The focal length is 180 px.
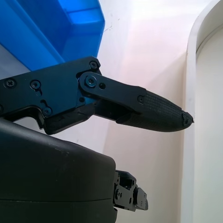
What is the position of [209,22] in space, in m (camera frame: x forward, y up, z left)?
(0.709, 0.340, -0.375)

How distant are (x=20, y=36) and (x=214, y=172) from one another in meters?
0.66

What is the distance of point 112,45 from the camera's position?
61.7cm

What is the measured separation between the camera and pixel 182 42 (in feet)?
2.67

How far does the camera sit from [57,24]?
0.32 m

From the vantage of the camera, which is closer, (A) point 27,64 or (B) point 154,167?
(A) point 27,64

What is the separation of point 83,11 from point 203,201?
25.06 inches

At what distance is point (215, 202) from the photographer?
57.7 cm

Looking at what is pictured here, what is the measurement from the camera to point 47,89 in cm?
7.7

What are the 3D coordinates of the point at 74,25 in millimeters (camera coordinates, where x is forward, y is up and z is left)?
(352, 168, 72)

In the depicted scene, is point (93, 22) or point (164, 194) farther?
point (164, 194)

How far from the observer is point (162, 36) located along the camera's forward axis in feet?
2.77

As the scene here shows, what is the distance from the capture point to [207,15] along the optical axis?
0.67 meters

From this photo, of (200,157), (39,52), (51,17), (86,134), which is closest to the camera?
(39,52)

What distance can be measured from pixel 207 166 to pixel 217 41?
0.49 m

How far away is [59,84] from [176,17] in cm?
94.3

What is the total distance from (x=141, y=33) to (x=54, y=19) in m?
0.65

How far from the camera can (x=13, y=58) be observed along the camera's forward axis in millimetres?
243

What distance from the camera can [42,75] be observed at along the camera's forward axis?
77mm

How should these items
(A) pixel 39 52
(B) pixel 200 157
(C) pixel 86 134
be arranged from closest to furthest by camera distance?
(A) pixel 39 52 → (C) pixel 86 134 → (B) pixel 200 157

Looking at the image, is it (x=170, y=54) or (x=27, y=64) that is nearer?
(x=27, y=64)

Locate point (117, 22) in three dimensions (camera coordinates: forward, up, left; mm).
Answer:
(646, 315, -22)

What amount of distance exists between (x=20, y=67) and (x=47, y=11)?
11.3 centimetres
